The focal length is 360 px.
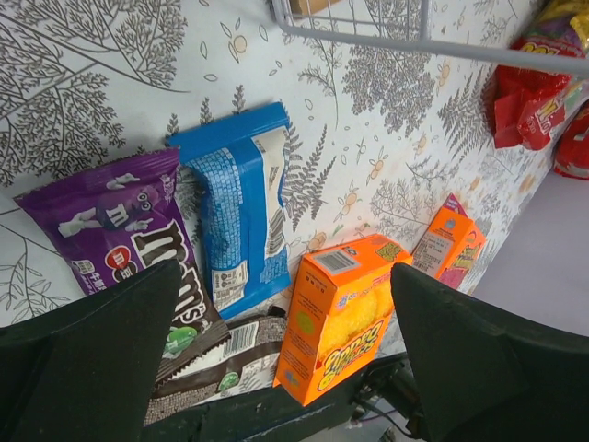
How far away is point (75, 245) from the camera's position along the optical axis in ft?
0.487

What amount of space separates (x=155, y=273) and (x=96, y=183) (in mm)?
48

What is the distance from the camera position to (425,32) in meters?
0.121

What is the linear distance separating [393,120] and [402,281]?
0.597 ft

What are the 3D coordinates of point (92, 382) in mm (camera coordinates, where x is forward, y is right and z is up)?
(84, -46, -37)

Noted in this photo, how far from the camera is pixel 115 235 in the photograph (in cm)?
15.6

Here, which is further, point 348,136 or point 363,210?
point 363,210

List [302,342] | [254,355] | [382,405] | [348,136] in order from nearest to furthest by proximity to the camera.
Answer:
[348,136] < [254,355] < [302,342] < [382,405]

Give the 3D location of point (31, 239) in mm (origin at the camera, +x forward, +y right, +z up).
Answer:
(149, -107, -6)

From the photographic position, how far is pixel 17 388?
0.061 meters

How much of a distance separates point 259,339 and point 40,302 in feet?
0.502

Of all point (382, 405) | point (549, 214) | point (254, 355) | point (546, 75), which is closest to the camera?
point (254, 355)

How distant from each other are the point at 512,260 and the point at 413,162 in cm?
56.2

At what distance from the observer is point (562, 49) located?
0.321 metres

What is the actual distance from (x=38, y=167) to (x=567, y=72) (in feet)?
0.586

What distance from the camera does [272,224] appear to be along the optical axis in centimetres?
21.4

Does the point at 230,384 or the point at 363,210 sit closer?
the point at 230,384

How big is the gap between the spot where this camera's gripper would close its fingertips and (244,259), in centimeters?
6.9

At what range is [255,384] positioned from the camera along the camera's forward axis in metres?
0.328

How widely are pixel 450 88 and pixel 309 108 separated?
168 millimetres

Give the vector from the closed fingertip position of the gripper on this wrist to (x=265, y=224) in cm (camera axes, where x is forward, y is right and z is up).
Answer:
(5.8, -1.1, 1.8)

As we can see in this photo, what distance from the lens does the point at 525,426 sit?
2.64 inches

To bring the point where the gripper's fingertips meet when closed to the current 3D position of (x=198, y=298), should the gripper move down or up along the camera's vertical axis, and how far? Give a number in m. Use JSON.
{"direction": "down", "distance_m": 0.025}

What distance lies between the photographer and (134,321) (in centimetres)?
10.7

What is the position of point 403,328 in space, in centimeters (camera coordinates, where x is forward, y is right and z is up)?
(13.1, 4.2, -3.8)

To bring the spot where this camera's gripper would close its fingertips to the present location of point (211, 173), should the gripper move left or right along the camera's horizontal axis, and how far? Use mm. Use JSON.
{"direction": "left", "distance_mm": 34}

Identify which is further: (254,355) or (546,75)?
(546,75)
